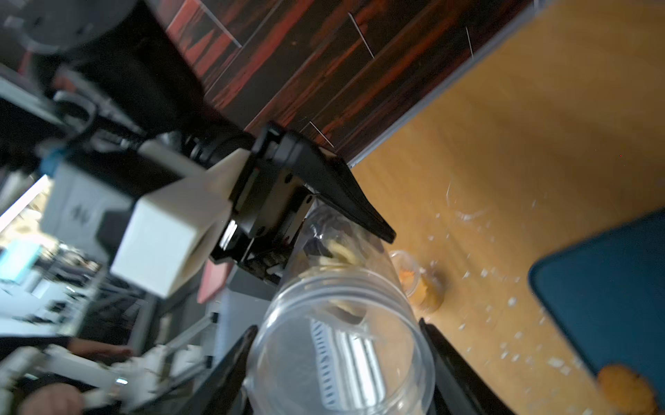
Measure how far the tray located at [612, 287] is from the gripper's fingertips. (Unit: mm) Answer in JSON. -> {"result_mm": 382}
